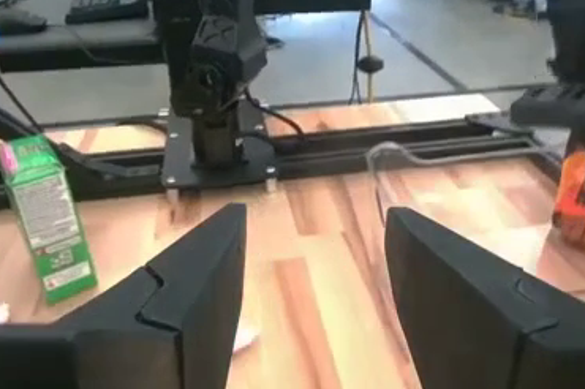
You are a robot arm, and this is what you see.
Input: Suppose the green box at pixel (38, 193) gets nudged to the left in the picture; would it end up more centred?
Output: no
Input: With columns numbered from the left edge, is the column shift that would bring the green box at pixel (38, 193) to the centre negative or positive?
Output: positive
